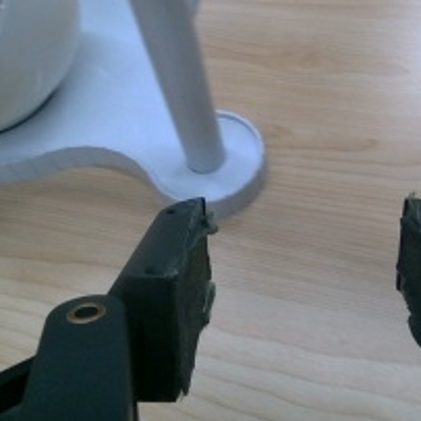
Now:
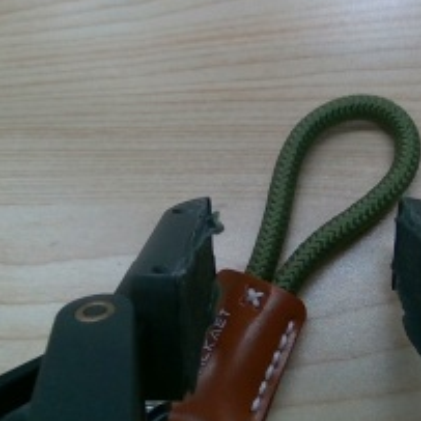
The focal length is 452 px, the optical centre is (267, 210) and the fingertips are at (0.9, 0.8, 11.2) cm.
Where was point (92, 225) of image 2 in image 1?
[372, 334]
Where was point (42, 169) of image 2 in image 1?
[330, 281]
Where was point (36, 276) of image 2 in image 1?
[332, 365]
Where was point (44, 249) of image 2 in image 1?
[337, 345]
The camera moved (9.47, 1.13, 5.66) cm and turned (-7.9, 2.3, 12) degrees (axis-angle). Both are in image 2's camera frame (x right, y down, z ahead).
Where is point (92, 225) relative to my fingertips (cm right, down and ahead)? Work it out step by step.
Same point in image 1: (372, 334)
Lens distortion: small
Without the rotation = (372, 334) rotated by (7.9, -2.3, -12) degrees = (367, 247)
Shift in x = 367 - 92 = 275 px
Pixels from centre = 367 - 267 = 100 px
Depth = (focal length × move right - pixels from centre × move ahead) / shift = (452 × 9.47 - 100 × 5.66) / 275 = (4280.44 - 566) / 275 = 3714.44 / 275 = 13.5 cm
Right of the camera = (x - centre x) × depth / focal length = (92 - 267) × 13.5 / 452 = -5.2 cm
Down from the camera = (y - centre y) × depth / focal length = (225 - 210) × 13.5 / 452 = 0.4 cm
From the fingertips = (right, down, depth) - fingertips = (-5.2, 0.4, 13.5) - (0.9, 0.8, 11.2) = (-6.1, -0.4, 2.3) cm
Would closing now pinch that exact spot? no
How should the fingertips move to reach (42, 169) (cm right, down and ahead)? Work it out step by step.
Same point in image 1: (330, 281)
Lens distortion: small
Without the rotation = (330, 281) rotated by (7.9, -2.3, -12) degrees = (318, 206)
Shift in x = 318 - 42 = 276 px
Pixels from centre = 318 - 267 = 51 px
Depth = (focal length × move right - pixels from centre × move ahead) / shift = (452 × 9.47 - 51 × 5.66) / 276 = (4280.44 - 288.66) / 276 = 3991.78 / 276 = 14.5 cm
Right of the camera = (x - centre x) × depth / focal length = (42 - 267) × 14.5 / 452 = -7.2 cm
Down from the camera = (y - centre y) × depth / focal length = (169 - 210) × 14.5 / 452 = -1.3 cm
From the fingertips = (right, down, depth) - fingertips = (-7.2, -1.3, 14.5) - (0.9, 0.8, 11.2) = (-8.1, -2.1, 3.3) cm
Would closing now pinch that exact spot? no
